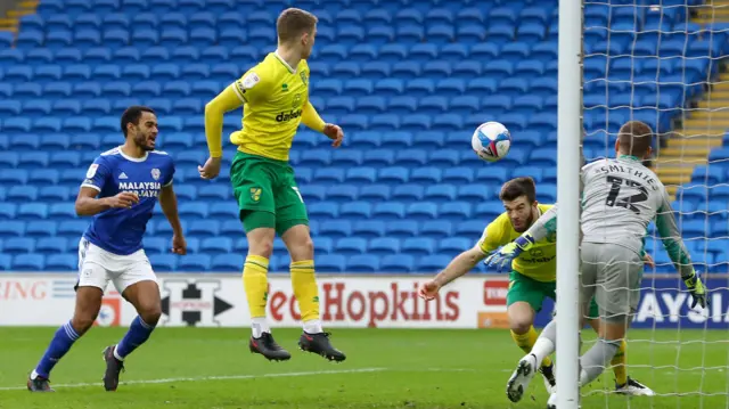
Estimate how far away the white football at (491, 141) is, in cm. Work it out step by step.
Opposite edges: (491, 120), (491, 162)
Real span ~ 28.2 cm
Span in pixels = 162 - 120 = 42 px
Focal length ~ 2480 px
Distance from the camera = focal length * real span / span in pixels = 2480 * 28.2 / 42 = 1665.1 cm
